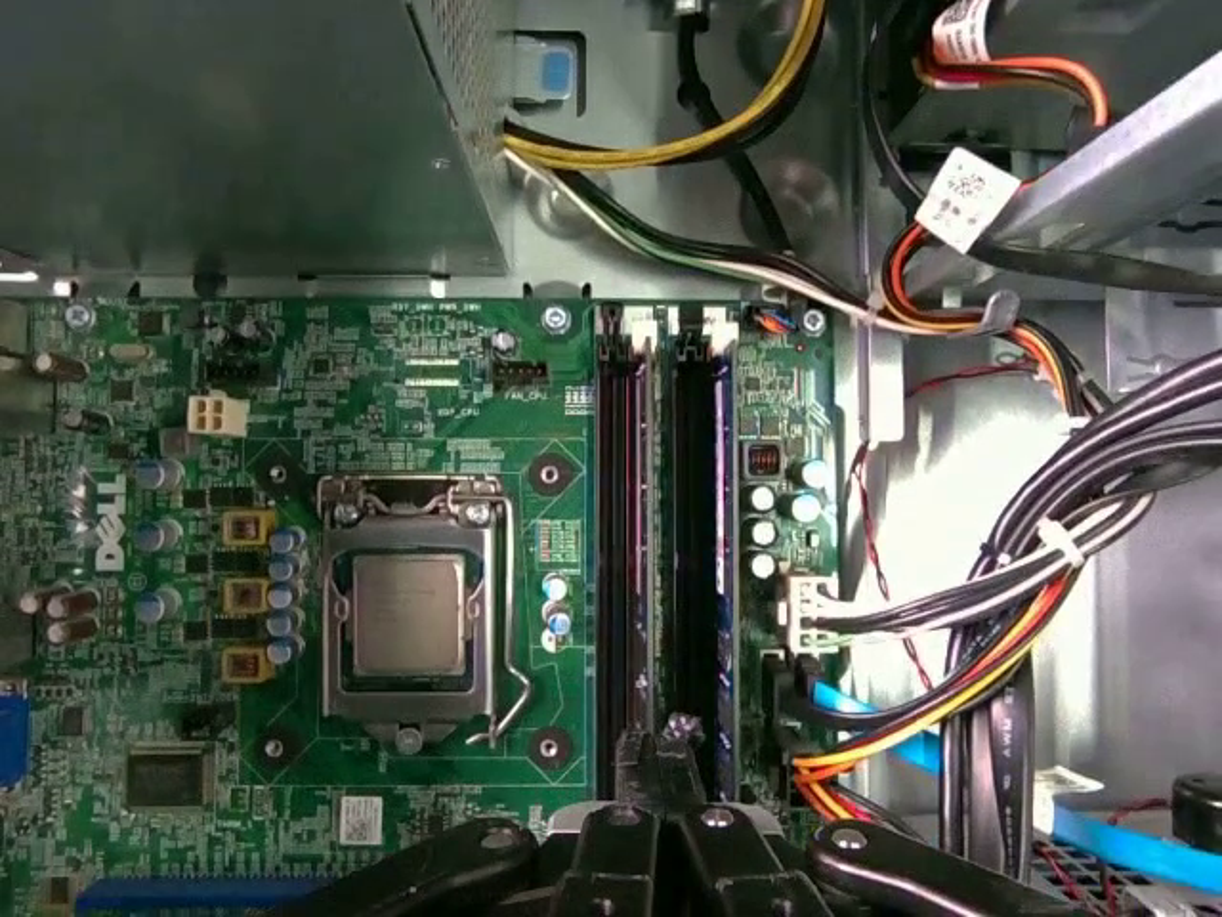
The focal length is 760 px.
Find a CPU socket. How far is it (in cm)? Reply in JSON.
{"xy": [411, 621], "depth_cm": 20.2}
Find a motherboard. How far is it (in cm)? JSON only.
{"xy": [440, 404], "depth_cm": 21.1}
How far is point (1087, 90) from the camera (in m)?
0.143
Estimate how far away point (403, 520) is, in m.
0.205
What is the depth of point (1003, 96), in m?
0.193
